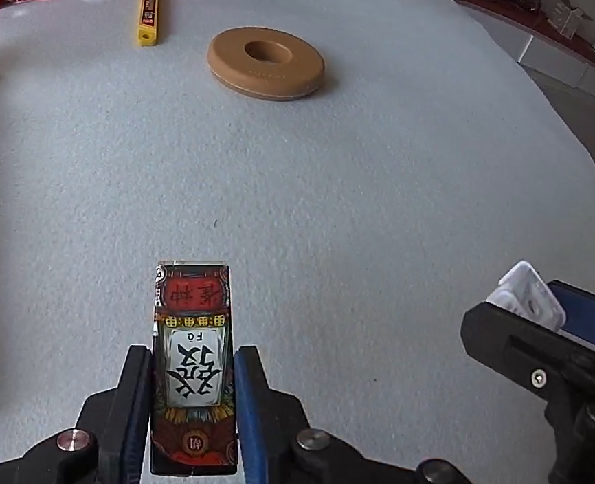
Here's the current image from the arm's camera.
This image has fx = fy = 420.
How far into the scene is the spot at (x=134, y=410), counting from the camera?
8.3 cm
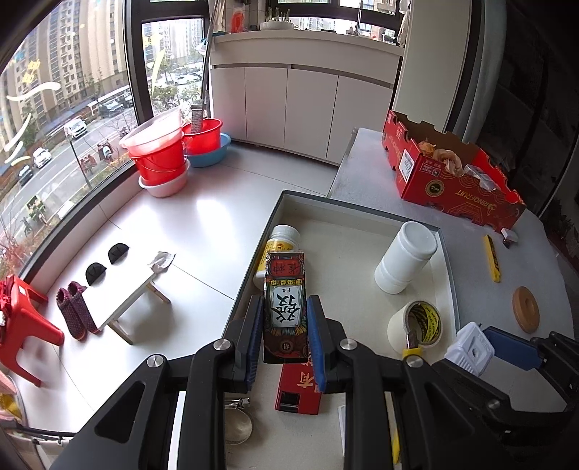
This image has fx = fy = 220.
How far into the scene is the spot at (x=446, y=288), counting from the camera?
19.0 cm
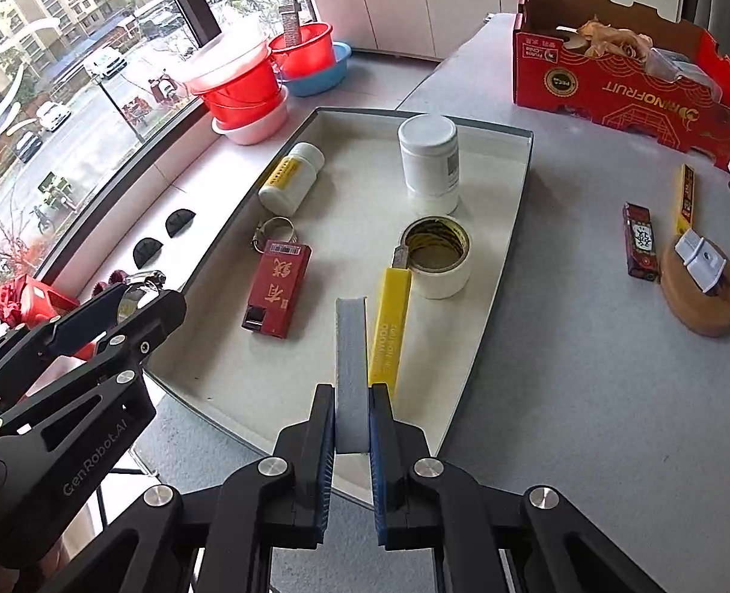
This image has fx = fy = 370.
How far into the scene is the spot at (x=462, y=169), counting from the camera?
29.0 cm
